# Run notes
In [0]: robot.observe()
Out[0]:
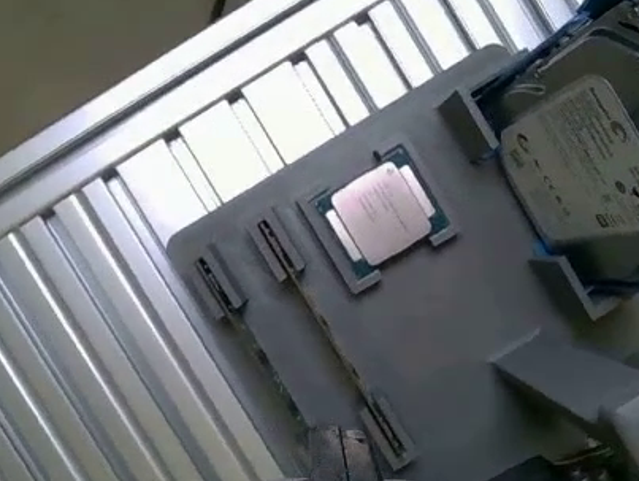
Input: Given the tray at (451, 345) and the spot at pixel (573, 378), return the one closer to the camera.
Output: The spot at pixel (573, 378).
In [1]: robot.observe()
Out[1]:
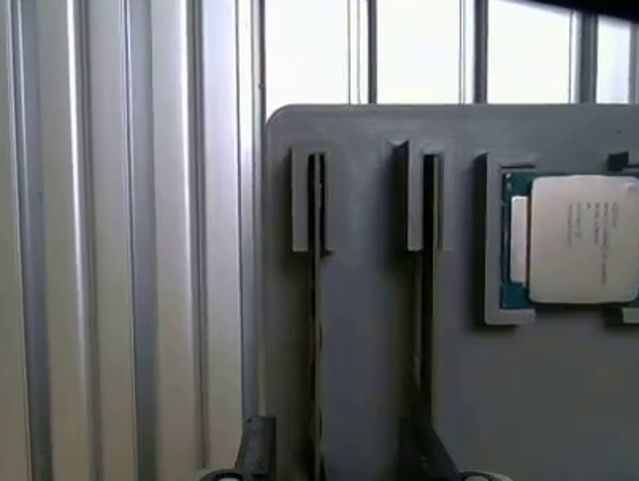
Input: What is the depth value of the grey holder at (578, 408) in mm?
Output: 226 mm.
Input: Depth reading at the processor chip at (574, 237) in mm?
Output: 210 mm.
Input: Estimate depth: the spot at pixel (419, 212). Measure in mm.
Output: 199 mm.
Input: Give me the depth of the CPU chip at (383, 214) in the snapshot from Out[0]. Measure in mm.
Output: 317 mm.
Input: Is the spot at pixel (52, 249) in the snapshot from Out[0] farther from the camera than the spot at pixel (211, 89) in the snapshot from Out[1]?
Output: Yes.
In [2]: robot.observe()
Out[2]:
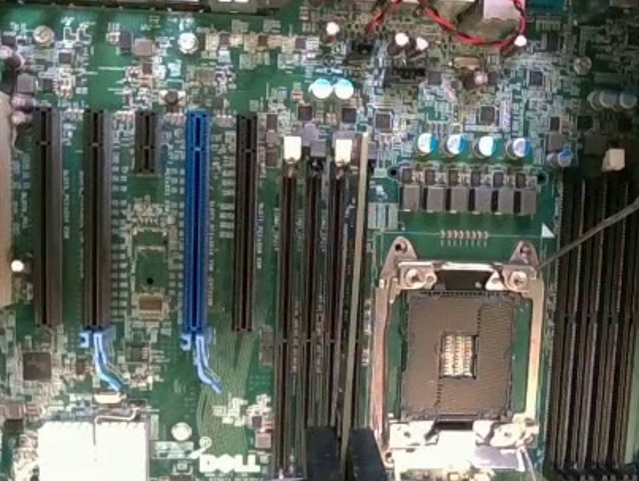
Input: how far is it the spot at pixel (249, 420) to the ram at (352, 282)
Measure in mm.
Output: 76 mm.
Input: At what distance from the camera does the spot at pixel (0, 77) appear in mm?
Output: 253 mm.
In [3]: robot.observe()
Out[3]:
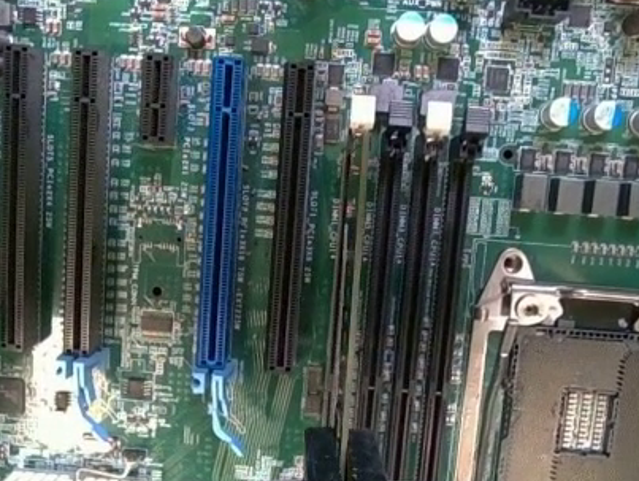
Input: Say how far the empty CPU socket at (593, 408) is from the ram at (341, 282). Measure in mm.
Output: 88 mm.
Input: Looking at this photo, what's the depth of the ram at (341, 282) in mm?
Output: 191 mm.
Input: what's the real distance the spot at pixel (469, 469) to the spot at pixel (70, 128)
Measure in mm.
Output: 161 mm.
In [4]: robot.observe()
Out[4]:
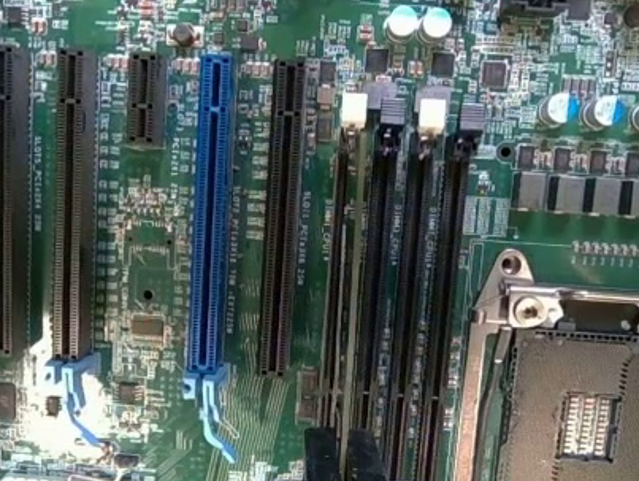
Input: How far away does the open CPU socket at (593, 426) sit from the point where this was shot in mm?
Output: 189 mm.
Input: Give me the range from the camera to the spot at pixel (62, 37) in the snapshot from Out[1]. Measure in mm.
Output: 223 mm.
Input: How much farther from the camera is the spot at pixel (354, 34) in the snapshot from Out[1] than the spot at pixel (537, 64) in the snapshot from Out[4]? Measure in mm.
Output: 46 mm.
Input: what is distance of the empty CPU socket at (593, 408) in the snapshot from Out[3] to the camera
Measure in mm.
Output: 194 mm.
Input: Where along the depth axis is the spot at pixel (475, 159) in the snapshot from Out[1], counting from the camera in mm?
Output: 221 mm.
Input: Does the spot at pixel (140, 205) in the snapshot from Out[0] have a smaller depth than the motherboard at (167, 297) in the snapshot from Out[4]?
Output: No.
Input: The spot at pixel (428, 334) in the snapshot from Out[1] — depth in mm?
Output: 201 mm.
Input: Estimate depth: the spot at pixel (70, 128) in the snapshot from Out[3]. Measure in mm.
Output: 183 mm.
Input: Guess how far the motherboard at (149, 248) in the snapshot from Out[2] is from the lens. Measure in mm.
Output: 264 mm.
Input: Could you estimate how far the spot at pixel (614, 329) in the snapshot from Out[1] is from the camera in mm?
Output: 226 mm.
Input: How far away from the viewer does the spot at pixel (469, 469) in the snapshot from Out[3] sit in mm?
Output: 195 mm.
